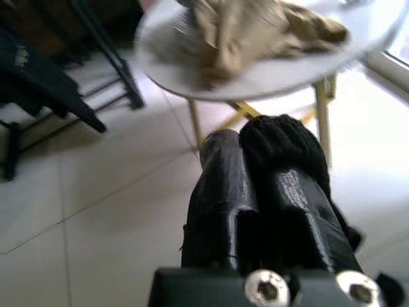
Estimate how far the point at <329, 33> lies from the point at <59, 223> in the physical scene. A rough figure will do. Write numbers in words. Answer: One hundred eight centimetres.
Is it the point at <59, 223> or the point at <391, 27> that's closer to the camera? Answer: The point at <391, 27>.
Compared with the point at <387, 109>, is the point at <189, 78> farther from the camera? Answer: No.
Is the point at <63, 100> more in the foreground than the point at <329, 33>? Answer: No.
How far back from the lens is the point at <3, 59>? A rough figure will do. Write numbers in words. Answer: Eighty-four centimetres.
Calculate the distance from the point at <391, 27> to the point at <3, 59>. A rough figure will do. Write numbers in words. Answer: One hundred seven centimetres.
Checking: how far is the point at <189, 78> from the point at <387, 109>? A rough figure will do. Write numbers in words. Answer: Eighty centimetres.
